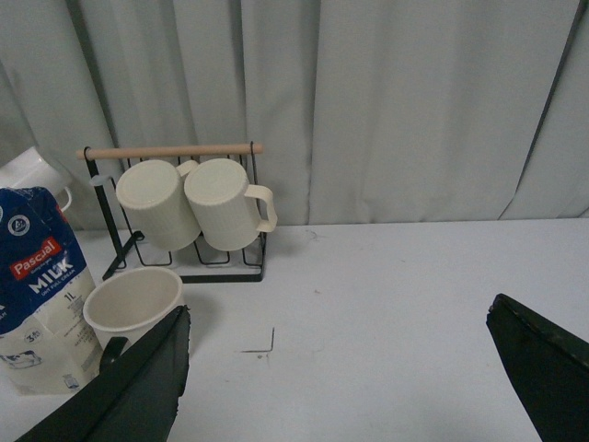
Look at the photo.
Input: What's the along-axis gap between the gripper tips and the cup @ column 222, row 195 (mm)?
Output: 302
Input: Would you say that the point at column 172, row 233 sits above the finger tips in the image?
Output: yes
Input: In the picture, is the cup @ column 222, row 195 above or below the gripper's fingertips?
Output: above
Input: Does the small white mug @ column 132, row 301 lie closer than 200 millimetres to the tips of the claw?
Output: no
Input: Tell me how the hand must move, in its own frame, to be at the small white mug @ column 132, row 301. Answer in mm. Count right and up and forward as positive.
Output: (-194, -212, 239)
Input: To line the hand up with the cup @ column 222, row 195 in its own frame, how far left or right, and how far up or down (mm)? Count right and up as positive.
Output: (-92, -110)
